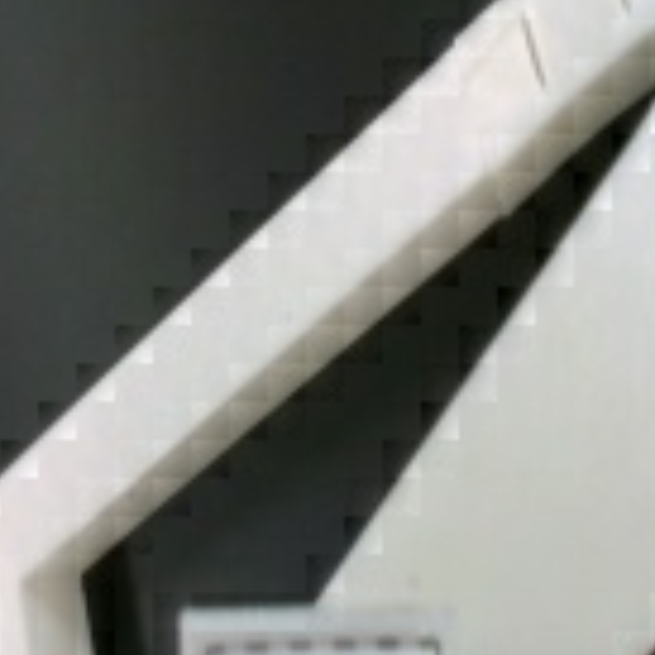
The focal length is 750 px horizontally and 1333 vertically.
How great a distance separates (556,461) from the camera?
107mm

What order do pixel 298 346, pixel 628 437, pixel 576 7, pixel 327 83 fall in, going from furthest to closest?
pixel 327 83 → pixel 298 346 → pixel 576 7 → pixel 628 437

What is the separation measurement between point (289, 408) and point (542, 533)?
0.135m

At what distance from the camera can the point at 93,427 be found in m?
0.224

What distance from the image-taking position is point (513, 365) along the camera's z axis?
11.0cm

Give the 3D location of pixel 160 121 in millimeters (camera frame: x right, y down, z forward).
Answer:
(-58, -40, 259)

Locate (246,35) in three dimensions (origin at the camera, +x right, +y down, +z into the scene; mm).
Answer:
(-27, -54, 250)

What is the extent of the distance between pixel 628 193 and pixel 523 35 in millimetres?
85

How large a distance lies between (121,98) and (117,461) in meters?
0.083

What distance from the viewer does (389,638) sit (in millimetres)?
88

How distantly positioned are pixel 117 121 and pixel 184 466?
0.080 m

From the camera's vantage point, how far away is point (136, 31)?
0.265 meters

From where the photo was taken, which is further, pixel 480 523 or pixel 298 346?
pixel 298 346

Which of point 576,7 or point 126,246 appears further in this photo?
point 126,246

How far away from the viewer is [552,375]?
10.8 centimetres

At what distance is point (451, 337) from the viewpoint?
0.220 m

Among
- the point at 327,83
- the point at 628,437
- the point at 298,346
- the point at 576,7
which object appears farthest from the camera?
the point at 327,83

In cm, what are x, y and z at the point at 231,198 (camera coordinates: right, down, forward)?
(-3.1, -2.4, 24.7)

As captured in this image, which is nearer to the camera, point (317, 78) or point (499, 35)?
point (499, 35)

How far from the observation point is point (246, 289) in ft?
0.685

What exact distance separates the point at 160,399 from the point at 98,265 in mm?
63

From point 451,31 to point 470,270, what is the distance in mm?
41

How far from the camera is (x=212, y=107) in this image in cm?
25.2
